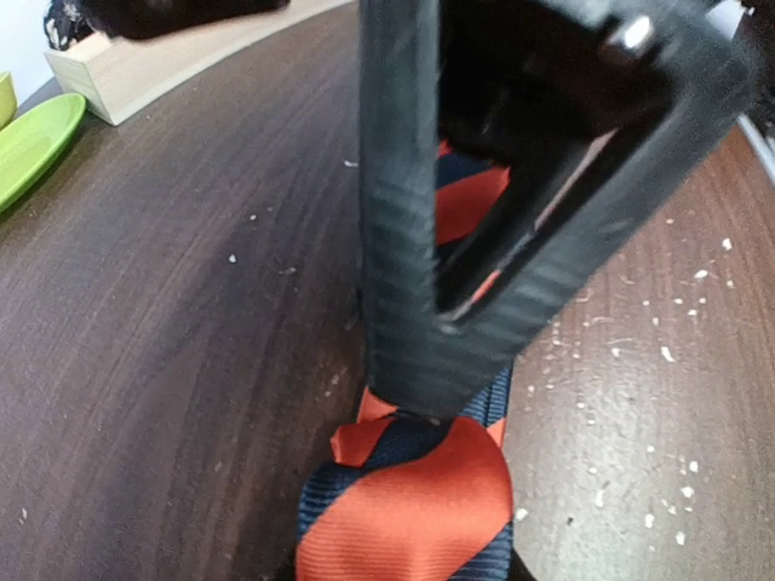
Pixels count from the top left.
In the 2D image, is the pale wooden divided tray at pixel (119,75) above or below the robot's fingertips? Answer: Above
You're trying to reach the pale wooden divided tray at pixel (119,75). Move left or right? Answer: Left
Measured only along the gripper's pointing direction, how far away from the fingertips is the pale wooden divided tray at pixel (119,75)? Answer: 17.6 centimeters
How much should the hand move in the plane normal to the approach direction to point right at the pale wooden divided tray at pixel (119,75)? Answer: Left: 18.7 centimeters, up: 14.2 centimeters
